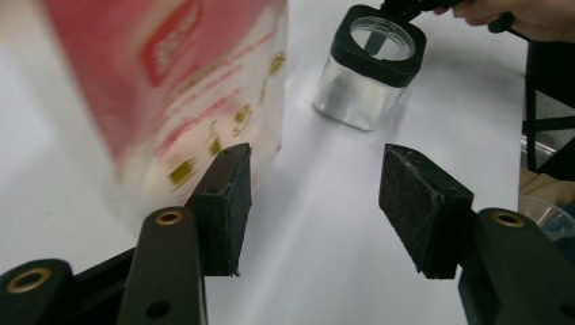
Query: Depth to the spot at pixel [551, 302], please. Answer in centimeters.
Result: 4.9 cm
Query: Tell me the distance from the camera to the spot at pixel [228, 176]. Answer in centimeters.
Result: 8.3 cm
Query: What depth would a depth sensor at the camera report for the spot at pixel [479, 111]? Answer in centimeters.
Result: 33.9 cm
